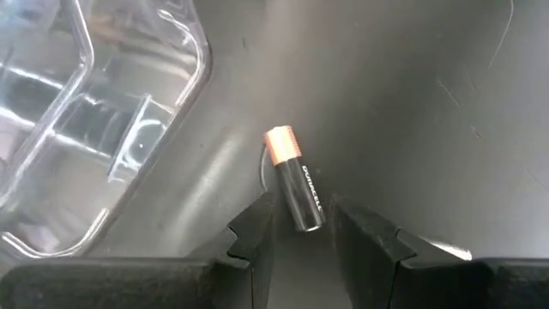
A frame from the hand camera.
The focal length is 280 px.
**Question:** Looking at this photo, what's the depth of point [26, 27] in cm?
**Answer:** 14.2 centimetres

**Question:** Check which of point [82, 211] and point [358, 221] is farther from the camera.
**Answer:** point [82, 211]

**Question:** what is distance between point [82, 93] and point [431, 100]
[cm]
**Answer:** 17.5 centimetres

**Question:** camera to point [431, 100] distance pls
[cm]
**Answer:** 13.9 centimetres

**Question:** Work out how far point [112, 101] is from the camera's viewpoint. [cm]
**Answer:** 13.8 centimetres

**Question:** How far back from the lens is point [250, 147] in cm?
**Answer:** 13.6 centimetres

**Question:** Point [82, 93] — depth in cm?
**Answer:** 13.9 centimetres

**Question:** How much distance lies between point [250, 147] and point [112, 101], point to point in cm?
**Answer:** 7.3 centimetres

